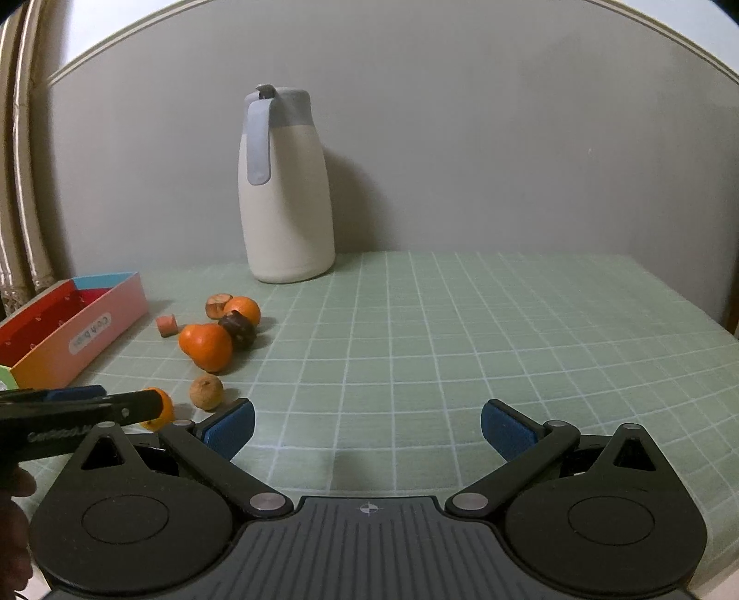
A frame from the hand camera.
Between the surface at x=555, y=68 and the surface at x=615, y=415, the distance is 56.9 centimeters.
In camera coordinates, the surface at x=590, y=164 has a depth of 48.3 centimeters.
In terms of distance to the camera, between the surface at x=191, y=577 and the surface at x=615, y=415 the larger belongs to the surface at x=615, y=415.
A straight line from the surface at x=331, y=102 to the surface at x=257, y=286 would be 32.4 centimeters long.
